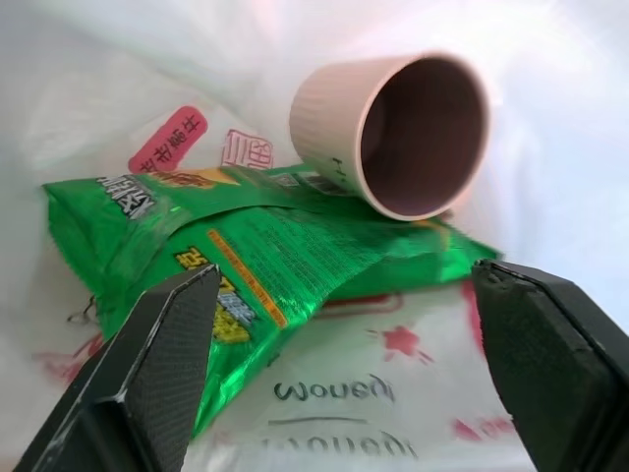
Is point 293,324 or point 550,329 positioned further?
point 293,324

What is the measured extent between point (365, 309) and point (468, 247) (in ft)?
0.210

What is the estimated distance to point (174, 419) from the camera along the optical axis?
7.2cm

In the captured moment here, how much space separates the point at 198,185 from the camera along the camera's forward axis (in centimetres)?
20.3

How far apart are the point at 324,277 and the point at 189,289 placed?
0.085 meters

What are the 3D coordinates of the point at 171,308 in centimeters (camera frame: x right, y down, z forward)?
(-2.6, 1.4, 7.4)

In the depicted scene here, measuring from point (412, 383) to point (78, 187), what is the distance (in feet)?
0.613

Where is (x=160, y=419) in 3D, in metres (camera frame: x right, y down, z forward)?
(-0.026, 0.032, 0.067)

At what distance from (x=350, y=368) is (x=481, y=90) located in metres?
0.136

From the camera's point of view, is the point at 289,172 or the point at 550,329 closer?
the point at 550,329

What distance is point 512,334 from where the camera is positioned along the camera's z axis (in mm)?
82

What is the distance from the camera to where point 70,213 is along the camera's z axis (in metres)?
0.192

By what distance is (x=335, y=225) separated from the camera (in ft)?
0.626

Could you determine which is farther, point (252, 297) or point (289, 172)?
point (289, 172)

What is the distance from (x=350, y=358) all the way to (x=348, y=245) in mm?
51

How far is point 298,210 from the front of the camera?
0.198 meters

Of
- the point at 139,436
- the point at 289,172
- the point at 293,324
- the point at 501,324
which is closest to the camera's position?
the point at 139,436

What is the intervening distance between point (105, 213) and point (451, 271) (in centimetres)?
17.2

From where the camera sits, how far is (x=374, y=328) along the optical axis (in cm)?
18.5

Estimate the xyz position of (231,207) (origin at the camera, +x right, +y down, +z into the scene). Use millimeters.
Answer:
(-37, -13, 188)

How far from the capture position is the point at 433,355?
0.175 meters

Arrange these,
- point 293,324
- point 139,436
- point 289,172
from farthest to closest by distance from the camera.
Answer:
point 289,172 > point 293,324 > point 139,436

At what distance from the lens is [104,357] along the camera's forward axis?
64mm
